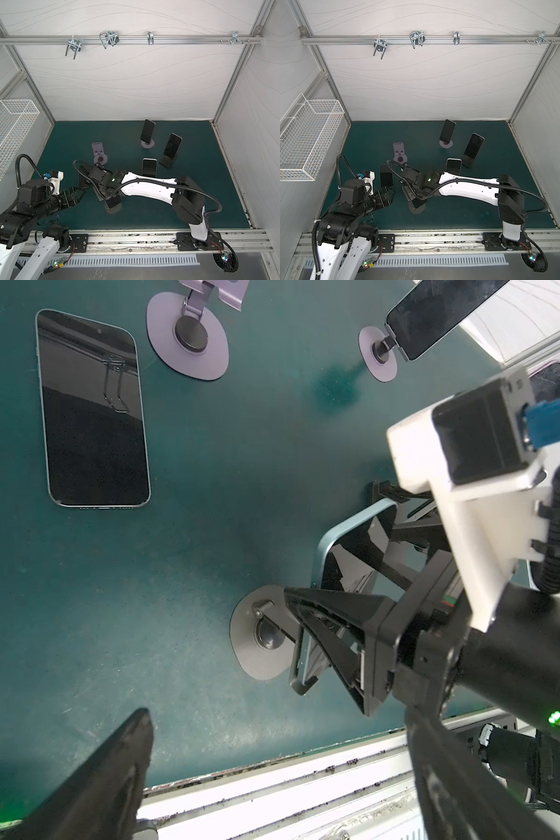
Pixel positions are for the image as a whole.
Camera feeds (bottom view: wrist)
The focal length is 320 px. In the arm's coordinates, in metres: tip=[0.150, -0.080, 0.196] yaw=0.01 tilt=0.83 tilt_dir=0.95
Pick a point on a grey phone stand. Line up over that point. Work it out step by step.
Grey phone stand: at (247, 638)
Going straight down, the gripper lands at: (144, 655)
Offset right in the picture ≈ 0.094 m
Offset up in the picture ≈ 0.007 m
Picture right, in the arm's axes = (cos(yaw), sin(yaw)) = (cos(0.01), sin(0.01)) = (1.000, 0.010)
Picture up, in the arm's axes = (-sin(yaw), cos(yaw)) = (-0.010, 1.000)
Move = offset right × picture right + offset up × picture up = 0.094 × (1.000, 0.010) + 0.007 × (-0.010, 1.000) = (0.094, 0.008) m
Goal = tip + move = (0.150, -0.080) + (0.094, 0.008) = (0.244, -0.072) m
Length of the move = √(0.094² + 0.008²) = 0.094 m
Lined up already (within 0.02 m)? 0.094 ≥ 0.02, so no
